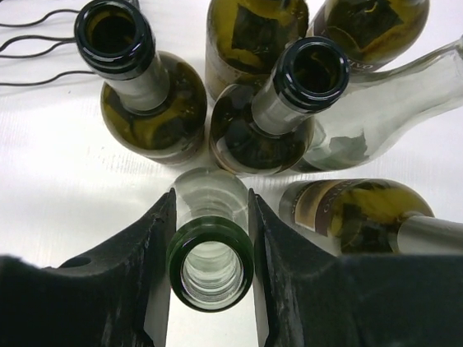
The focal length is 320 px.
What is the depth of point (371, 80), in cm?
20.5
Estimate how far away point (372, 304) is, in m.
0.032
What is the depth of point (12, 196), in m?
0.387
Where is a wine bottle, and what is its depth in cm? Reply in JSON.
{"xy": [256, 13], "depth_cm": 19.7}
